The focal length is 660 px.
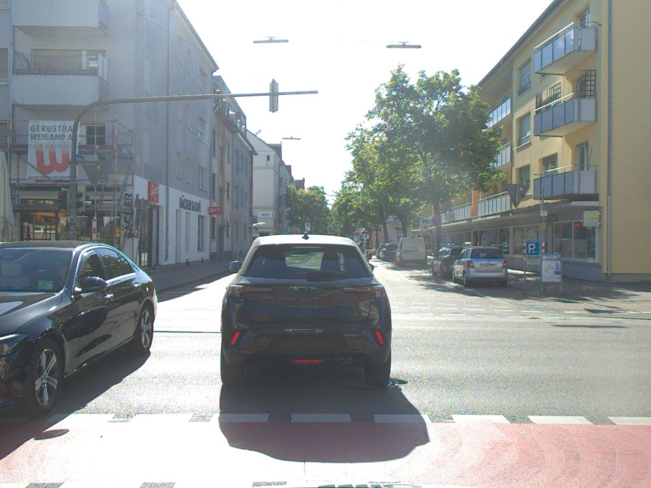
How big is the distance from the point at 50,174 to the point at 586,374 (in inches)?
826

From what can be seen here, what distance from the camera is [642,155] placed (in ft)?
85.3

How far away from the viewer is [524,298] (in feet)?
63.8

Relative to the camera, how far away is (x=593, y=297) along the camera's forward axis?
19.4 m

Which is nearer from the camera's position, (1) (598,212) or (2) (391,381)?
(2) (391,381)

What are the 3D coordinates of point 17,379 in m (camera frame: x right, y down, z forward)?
(-2.57, 1.08, 5.54)

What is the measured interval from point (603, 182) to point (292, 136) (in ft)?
88.0

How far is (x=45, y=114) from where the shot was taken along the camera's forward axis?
26.1 m

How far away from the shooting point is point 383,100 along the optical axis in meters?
34.7

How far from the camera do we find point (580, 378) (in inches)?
285

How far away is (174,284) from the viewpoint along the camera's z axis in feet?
79.3

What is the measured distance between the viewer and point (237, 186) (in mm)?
55516

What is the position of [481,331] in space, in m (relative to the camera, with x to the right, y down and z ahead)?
(2.64, 1.41, 11.10)

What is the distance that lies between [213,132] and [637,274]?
29.0 m

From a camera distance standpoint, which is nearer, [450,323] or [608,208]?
[450,323]

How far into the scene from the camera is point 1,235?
21536 millimetres

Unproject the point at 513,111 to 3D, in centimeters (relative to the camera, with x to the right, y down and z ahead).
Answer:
(1110, -747, 3855)

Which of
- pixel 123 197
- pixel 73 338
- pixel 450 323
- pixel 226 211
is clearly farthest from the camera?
pixel 226 211

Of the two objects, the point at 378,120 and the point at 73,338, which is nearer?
the point at 73,338

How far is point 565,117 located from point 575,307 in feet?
41.7

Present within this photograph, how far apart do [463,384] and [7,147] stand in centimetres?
2437

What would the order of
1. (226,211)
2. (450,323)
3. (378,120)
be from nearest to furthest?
1. (450,323)
2. (378,120)
3. (226,211)

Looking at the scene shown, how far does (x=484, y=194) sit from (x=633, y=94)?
70.4 feet
